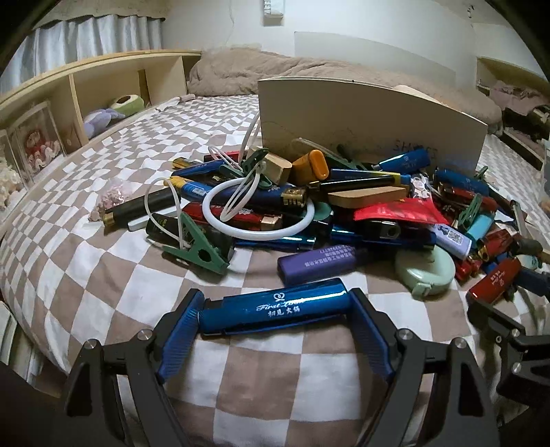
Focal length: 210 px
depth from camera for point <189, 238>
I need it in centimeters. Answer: Around 14 cm
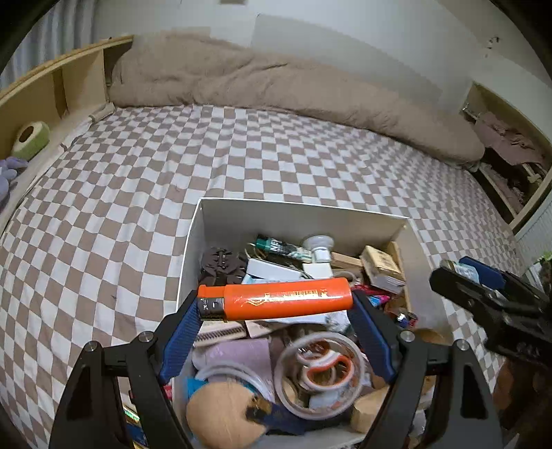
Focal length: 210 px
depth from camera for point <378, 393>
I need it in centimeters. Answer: Around 14 cm
